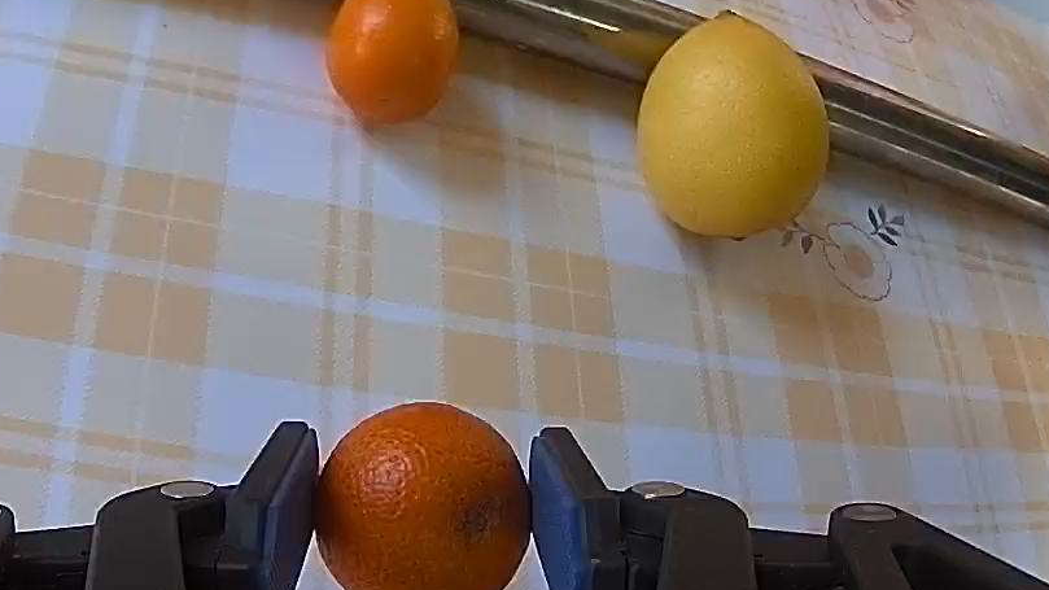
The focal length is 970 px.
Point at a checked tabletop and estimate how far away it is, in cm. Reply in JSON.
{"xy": [47, 223], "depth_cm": 21.2}
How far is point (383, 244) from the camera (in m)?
0.242
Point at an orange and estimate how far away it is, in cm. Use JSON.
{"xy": [425, 515], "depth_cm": 12.9}
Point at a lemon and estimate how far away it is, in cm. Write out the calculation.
Pixel: (733, 126)
Opposite edges: (733, 12), (733, 239)
Size in pixels = 239 - 12 = 227 px
Real size ≈ 6.3 cm
Distance = focal length · real size / size in pixels = 970 · 6.3 / 227 = 26.9 cm
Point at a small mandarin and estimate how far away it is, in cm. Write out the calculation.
Pixel: (390, 48)
Opposite edges: (324, 48), (459, 48)
Size in pixels = 459 - 324 = 135 px
Real size ≈ 3.5 cm
Distance = focal length · real size / size in pixels = 970 · 3.5 / 135 = 25.1 cm
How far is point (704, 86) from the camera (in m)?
0.251
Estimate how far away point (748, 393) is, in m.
0.258
